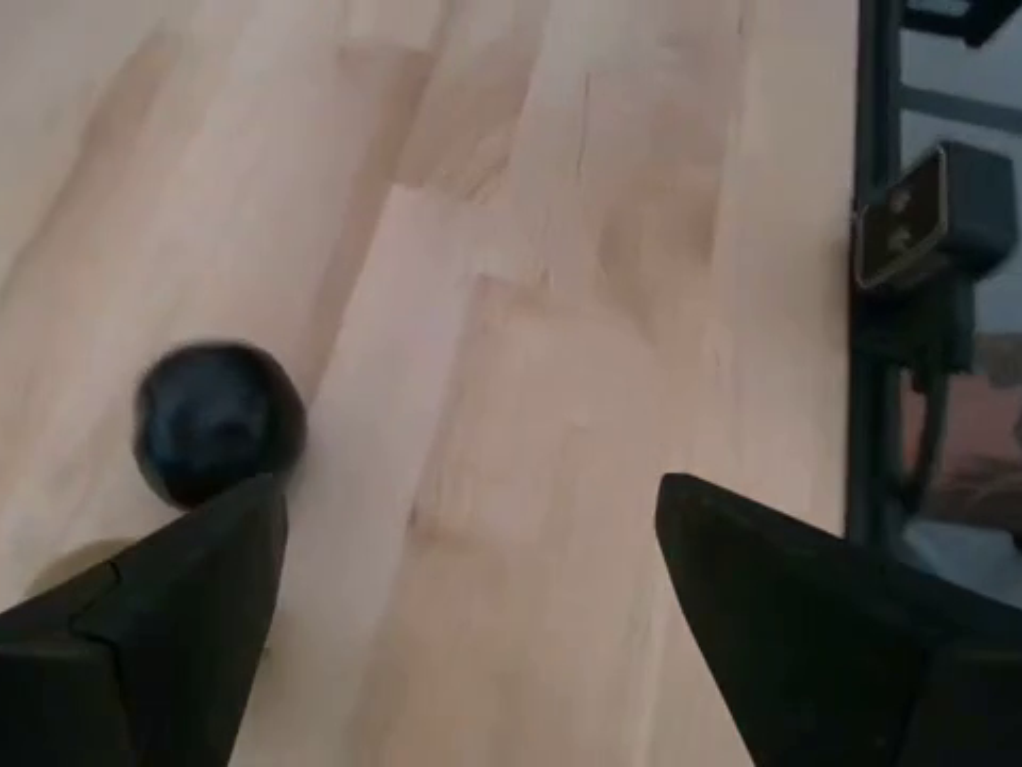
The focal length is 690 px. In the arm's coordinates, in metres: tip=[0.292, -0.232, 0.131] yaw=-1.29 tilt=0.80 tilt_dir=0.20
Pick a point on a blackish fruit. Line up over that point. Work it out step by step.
Blackish fruit: pixel (218, 403)
Spot straight below the gripper: (414, 621)
Offset right in the image: about -0.063 m
Offset up in the image: about 0.057 m
Image right, in the arm's axes = (cos(yaw), sin(yaw)) = (cos(-1.29), sin(-1.29)) = (0.277, -0.961)
Image up, in the arm's axes = (-sin(yaw), cos(yaw)) = (0.961, 0.277)
Move = offset right * image right + offset up * image up = -0.063 * (0.277, -0.961) + 0.057 * (0.961, 0.277) = (0.037, 0.076) m
New position = tip + move = (0.292, -0.232) + (0.037, 0.076) = (0.329, -0.156) m
Distance to move = sqrt(0.037^2 + 0.076^2) = 0.085 m
Already lined up (within 0.02 m)? 0.085 >= 0.02, so no
